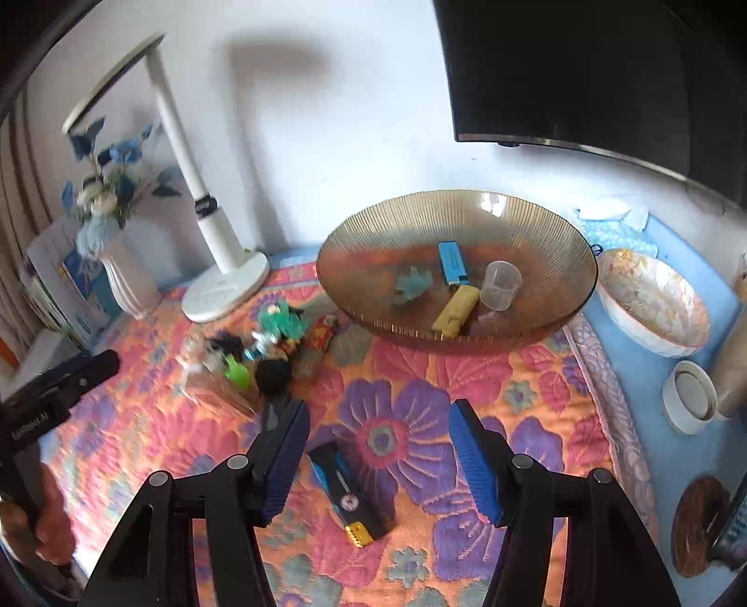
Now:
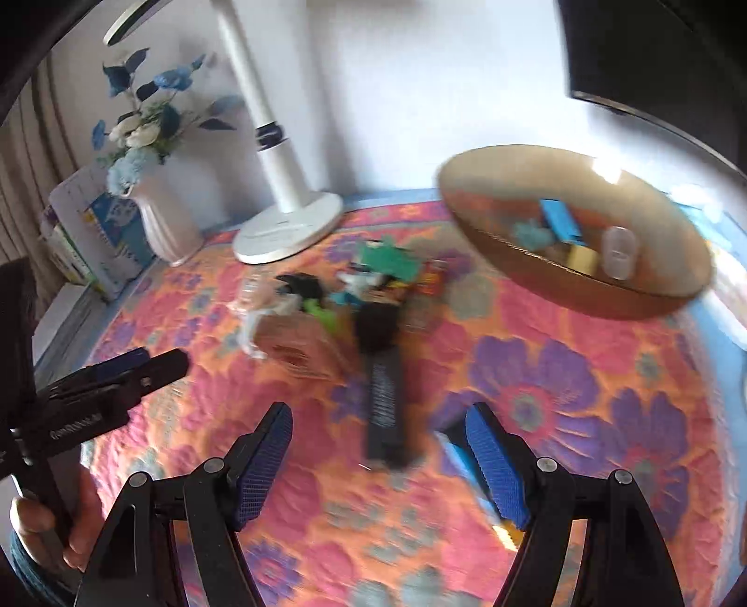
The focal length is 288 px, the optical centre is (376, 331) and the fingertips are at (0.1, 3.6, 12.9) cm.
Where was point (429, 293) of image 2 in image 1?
[316, 346]
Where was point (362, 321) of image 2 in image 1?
[259, 374]
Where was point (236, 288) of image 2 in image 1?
[181, 344]
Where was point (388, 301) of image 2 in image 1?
[280, 356]
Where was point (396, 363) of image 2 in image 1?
[286, 404]
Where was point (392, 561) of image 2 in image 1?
[277, 548]
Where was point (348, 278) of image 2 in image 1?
[258, 336]
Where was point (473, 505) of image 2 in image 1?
[333, 510]
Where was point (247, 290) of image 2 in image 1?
[188, 347]
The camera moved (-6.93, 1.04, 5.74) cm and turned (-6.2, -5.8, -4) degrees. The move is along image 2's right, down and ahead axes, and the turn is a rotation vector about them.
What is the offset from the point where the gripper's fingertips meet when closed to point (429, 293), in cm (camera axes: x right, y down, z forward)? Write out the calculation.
Match in image 1: (316, 346)
Lens distortion: small
Without the rotation = (316, 346) rotated by (6.2, 5.8, 4) degrees = (346, 312)
Disparity in x = 346 - 429 = -83 px
Pixels from centre = 346 - 376 = -30 px
Depth = (focal length * move right - pixels from centre * move ahead) / disparity = (288 * (-6.93) - (-30) * 5.74) / (-83) = (-1995.84 - (-172.2)) / (-83) = -1823.64 / (-83) = 22.0 cm
Right of the camera = (x - centre x) * depth / focal length = (429 - 376) * 22.0 / 288 = 4.0 cm
Down from the camera = (y - centre y) * depth / focal length = (293 - 331) * 22.0 / 288 = -2.9 cm
From the fingertips = (right, down, depth) - fingertips = (4.0, -2.9, 22.0) - (0.1, 3.6, 12.9) = (3.9, -6.5, 9.1) cm
Between the fingers? no
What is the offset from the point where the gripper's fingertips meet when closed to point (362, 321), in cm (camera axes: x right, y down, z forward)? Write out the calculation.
Match in image 1: (259, 374)
Lens distortion: too large to triangulate
Depth by eye ≈ 19.1 cm
Right of the camera = (x - centre x) * depth / focal length = (362 - 376) * 19.1 / 288 = -0.9 cm
Down from the camera = (y - centre y) * depth / focal length = (321 - 331) * 19.1 / 288 = -0.7 cm
From the fingertips = (right, down, depth) - fingertips = (-0.9, -0.7, 19.1) - (0.1, 3.6, 12.9) = (-1.0, -4.3, 6.2) cm
Between the fingers? no
